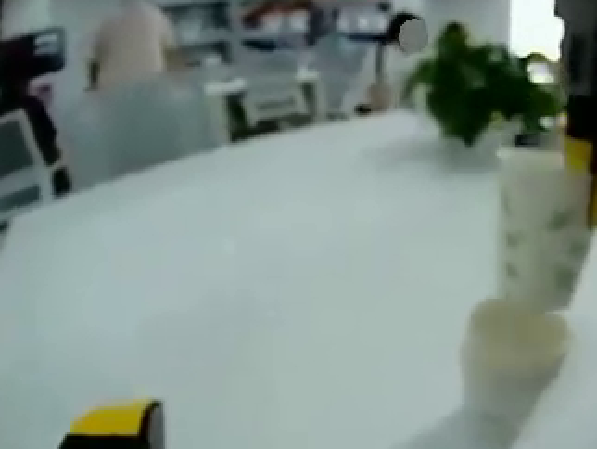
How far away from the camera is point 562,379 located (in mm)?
283

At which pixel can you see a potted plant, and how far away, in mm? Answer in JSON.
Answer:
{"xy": [481, 88], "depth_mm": 682}

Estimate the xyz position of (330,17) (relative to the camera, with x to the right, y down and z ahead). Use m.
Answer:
(0.357, -3.033, 5.244)

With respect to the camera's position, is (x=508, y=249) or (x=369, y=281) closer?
(x=508, y=249)

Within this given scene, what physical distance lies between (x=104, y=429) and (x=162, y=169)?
3.350 ft

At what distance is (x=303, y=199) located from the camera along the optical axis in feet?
2.40

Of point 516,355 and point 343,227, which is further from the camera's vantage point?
point 343,227

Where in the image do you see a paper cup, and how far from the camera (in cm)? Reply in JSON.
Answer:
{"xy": [510, 359], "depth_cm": 20.5}

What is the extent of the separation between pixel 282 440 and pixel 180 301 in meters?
0.25

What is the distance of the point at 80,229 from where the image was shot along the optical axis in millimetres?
739

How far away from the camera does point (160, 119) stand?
1073 millimetres

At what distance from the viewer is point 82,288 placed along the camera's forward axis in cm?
53.1

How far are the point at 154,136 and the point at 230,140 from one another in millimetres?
1926

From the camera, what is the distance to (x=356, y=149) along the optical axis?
1003mm

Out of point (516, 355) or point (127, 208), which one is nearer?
point (516, 355)

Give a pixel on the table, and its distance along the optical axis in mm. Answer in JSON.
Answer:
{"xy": [264, 281], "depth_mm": 502}

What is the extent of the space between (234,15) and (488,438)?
543.0 centimetres

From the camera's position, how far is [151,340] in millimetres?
417

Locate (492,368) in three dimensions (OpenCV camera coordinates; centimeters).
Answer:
(11.8, 9.0, 21.3)

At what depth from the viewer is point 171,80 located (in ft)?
3.50
